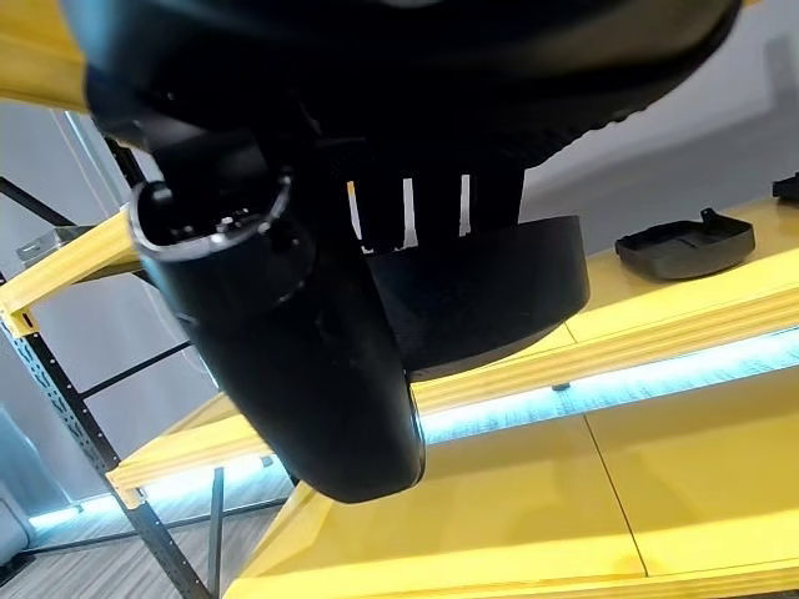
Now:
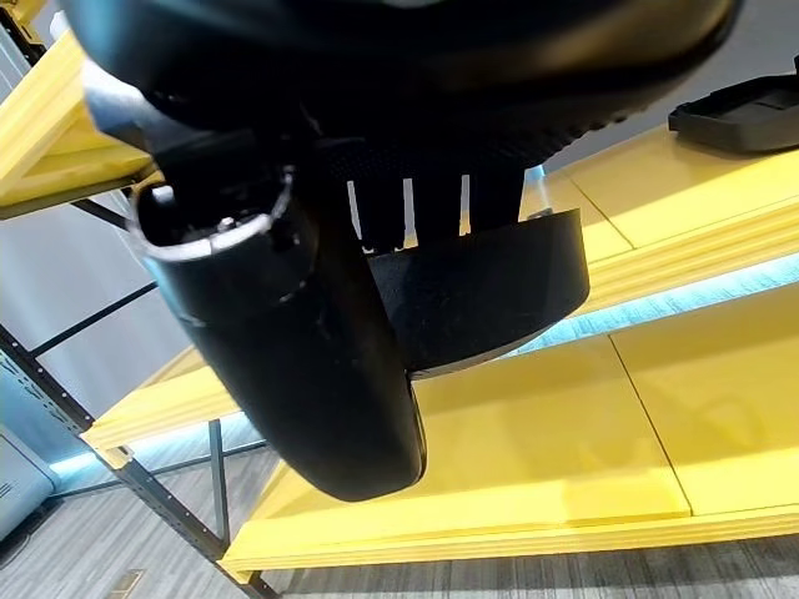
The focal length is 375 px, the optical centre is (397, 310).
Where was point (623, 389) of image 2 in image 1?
[595, 465]
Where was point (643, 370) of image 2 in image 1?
[612, 448]
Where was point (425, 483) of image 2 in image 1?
[415, 544]
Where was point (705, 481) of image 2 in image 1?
[661, 546]
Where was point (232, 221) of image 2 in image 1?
on the gripper
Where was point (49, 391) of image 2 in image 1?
[89, 430]
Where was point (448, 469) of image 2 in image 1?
[438, 532]
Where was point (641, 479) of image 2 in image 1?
[605, 544]
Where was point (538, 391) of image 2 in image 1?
[522, 463]
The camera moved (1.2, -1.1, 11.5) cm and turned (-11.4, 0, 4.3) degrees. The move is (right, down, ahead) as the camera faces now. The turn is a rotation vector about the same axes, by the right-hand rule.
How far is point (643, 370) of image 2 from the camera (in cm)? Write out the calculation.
Same point in image 1: (612, 448)
Lens distortion: small
With the camera's turn undone = (612, 448) rotated by (11.4, 0, -4.3) degrees = (609, 353)
Shift in x = 609 − 643 = -34 px
Pixels from centre = 609 − 397 = 212 px
Depth = (focal length × move right − pixels from centre × move ahead) / shift = (375 × 1.2 − 212 × 11.5) / (-34) = (450 − 2438) / (-34) = -1988 / (-34) = 58.5 cm
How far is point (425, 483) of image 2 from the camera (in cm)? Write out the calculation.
Same point in image 1: (415, 544)
Lens distortion: small
With the camera's turn undone = (415, 544) rotated by (11.4, 0, -4.3) degrees = (427, 449)
Shift in y = 449 − 483 = -34 px
Pixels from centre = 449 − 310 = 139 px
Depth = (focal length × move down − pixels from centre × move ahead) / shift = (375 × (-1.1) − 139 × 11.5) / (-34) = (-412.5 − 1598.5) / (-34) = -2011 / (-34) = 59.1 cm
